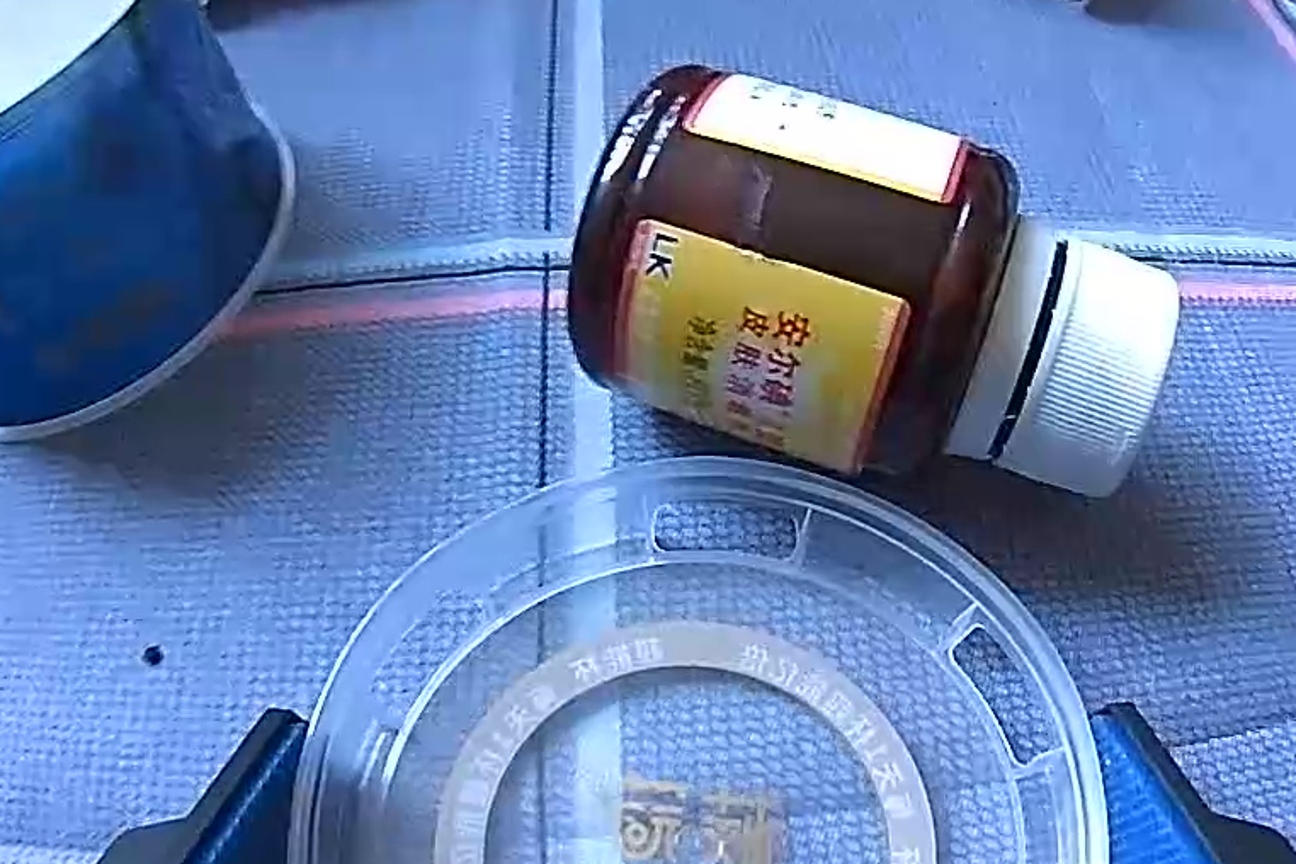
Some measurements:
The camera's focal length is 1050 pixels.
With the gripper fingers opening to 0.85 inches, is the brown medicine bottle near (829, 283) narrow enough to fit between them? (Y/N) N
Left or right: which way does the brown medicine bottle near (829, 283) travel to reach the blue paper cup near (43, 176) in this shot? left
